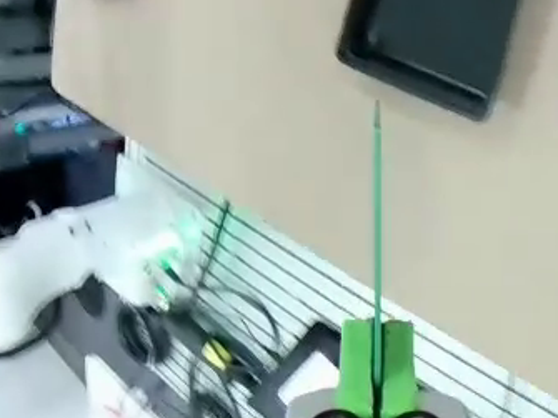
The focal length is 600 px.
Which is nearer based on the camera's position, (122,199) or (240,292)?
(240,292)

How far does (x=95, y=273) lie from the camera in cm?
91.4

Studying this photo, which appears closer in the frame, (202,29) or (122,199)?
(202,29)

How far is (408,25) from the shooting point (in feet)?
1.47

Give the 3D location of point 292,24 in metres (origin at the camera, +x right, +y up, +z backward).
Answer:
(0.010, 0.170, -0.532)

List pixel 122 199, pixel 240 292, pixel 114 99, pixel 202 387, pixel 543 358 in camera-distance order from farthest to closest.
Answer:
pixel 202 387 > pixel 122 199 > pixel 240 292 > pixel 114 99 > pixel 543 358

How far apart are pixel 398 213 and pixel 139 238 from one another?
539 millimetres

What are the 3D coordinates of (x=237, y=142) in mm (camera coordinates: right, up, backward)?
(-44, 69, -620)

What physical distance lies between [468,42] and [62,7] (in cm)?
66.6

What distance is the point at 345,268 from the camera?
55.2cm

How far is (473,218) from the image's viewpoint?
44.7 centimetres

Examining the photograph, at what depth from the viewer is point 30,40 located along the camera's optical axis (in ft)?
7.10

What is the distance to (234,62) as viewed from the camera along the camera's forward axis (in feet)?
1.96

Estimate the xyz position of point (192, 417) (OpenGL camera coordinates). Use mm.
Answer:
(-175, -399, -1096)

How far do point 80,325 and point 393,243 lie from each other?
2.77m

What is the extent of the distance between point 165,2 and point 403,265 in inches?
15.90

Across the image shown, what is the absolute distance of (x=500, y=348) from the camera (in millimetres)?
454

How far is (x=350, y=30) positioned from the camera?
0.45m

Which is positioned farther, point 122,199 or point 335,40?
point 122,199

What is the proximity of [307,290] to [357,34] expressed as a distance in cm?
42.1

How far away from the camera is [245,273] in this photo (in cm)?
88.4

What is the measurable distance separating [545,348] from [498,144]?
16.6 cm

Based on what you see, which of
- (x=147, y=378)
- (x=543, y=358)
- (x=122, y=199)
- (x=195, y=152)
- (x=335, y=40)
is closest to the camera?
(x=543, y=358)
